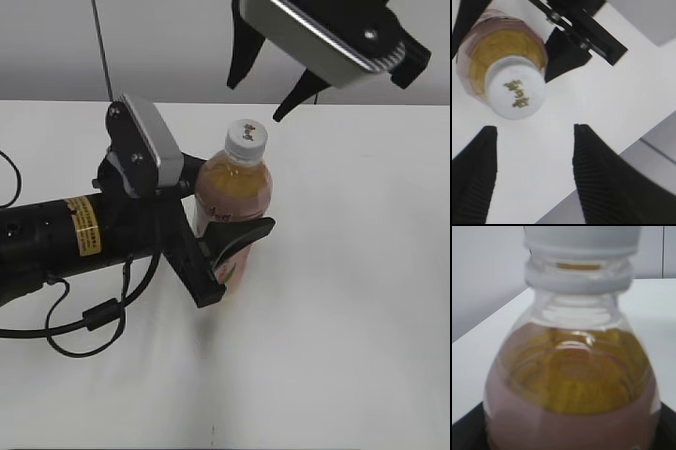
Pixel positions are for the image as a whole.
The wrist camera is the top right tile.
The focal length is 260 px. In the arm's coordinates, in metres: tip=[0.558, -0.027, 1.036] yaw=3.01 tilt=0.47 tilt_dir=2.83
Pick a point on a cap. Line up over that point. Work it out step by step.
Cap: at (515, 92)
Where the gripper would land: (507, 108)
Offset right in the image ≈ 0.005 m
Offset up in the image ≈ 0.009 m
Image right, in the arm's axes = (cos(yaw), sin(yaw)) = (cos(3.01), sin(3.01)) = (-0.991, 0.131)
Image up, in the arm's axes = (-sin(yaw), cos(yaw)) = (-0.131, -0.991)
Move = offset right × image right + offset up × image up = 0.005 × (-0.991, 0.131) + 0.009 × (-0.131, -0.991) = (-0.006, -0.008) m
Target = tip + move = (0.558, -0.027) + (-0.006, -0.008) = (0.552, -0.035) m
Length of the move = √((-0.006)² + (-0.008)²) = 0.010 m
Lined up before moving (within 0.02 m)? 0.010 < 0.02, so yes
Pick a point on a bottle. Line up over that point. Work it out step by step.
Bottle: at (482, 52)
Where the gripper would land: (507, 108)
Offset right in the image ≈ 0.004 m
Offset up in the image ≈ 0.015 m
Image right, in the arm's axes = (cos(yaw), sin(yaw)) = (cos(3.01), sin(3.01)) = (-0.991, 0.131)
Image up, in the arm's axes = (-sin(yaw), cos(yaw)) = (-0.131, -0.991)
Move = offset right × image right + offset up × image up = 0.004 × (-0.991, 0.131) + 0.015 × (-0.131, -0.991) = (-0.006, -0.014) m
Target = tip + move = (0.558, -0.027) + (-0.006, -0.014) = (0.552, -0.041) m
Length of the move = √((-0.006)² + (-0.014)²) = 0.015 m
Lined up before moving (within 0.02 m)? 0.015 < 0.02, so yes
